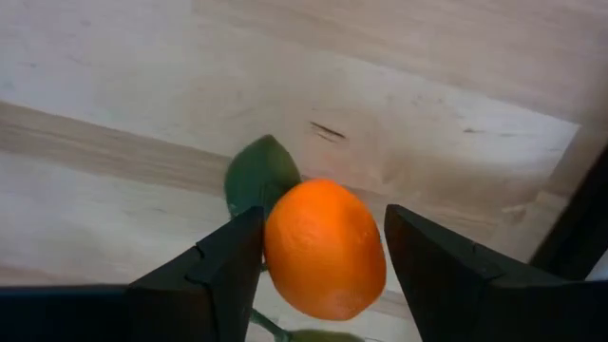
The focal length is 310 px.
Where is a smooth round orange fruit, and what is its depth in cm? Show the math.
Position in the image: (324, 255)
Endpoints: (300, 183), (346, 319)
Size in pixels = sqrt((346 - 300)**2 + (319 - 183)**2) = 144 px
Real size ~ 4.4 cm
Distance = focal length * real size / size in pixels = 310 * 4.4 / 144 = 9.5 cm
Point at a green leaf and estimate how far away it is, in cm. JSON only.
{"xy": [262, 175], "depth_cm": 11.3}
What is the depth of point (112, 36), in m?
0.099
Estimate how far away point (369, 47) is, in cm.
9.8
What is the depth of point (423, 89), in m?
0.102
